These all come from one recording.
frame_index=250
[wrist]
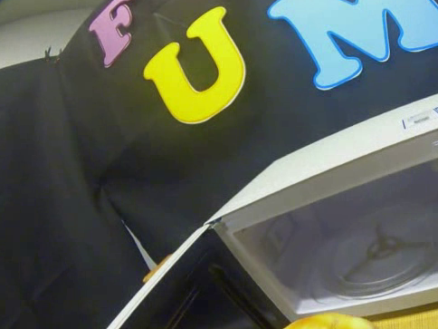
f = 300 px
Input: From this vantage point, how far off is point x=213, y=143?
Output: 78.9 cm or so.
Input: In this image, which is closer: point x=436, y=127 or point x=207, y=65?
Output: Point x=436, y=127 is closer to the camera.
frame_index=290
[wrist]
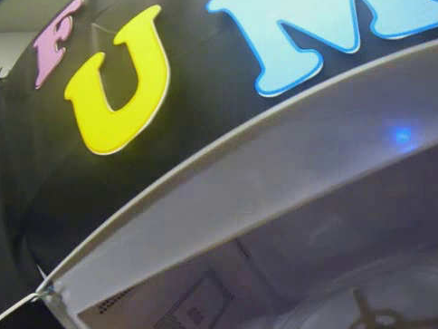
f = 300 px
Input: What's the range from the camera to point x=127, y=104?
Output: Roughly 57.1 cm.
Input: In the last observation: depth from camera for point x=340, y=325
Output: Roughly 22.8 cm.
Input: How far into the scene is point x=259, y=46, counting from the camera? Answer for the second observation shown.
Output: The depth is 45.7 cm.
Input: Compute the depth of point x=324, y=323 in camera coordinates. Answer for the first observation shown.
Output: 10.7 cm or so.
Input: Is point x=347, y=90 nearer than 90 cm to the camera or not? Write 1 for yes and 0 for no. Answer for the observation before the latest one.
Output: 1
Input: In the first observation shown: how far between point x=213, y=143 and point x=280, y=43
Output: Best guess: 33.0 cm.
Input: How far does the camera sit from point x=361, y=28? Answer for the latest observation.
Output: The camera is 38.3 cm from point x=361, y=28.
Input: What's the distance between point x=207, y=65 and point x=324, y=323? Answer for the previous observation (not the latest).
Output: 74.2 cm
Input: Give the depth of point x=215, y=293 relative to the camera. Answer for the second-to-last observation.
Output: About 30.2 cm from the camera.
